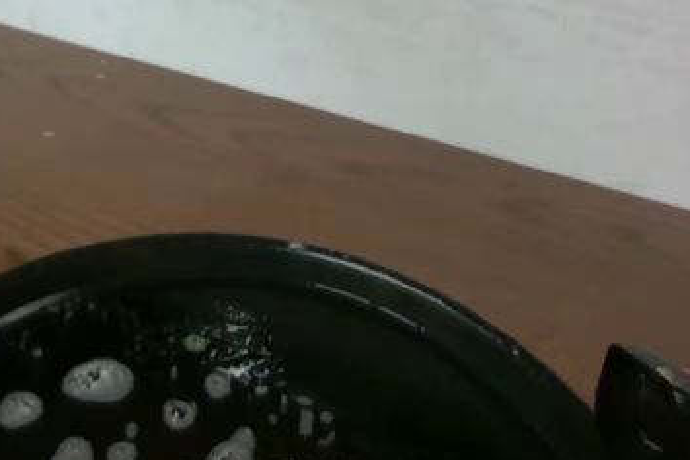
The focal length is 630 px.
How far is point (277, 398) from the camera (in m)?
0.305
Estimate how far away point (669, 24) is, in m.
0.512
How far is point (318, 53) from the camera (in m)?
0.616
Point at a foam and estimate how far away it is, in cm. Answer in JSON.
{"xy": [98, 383], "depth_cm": 30.2}
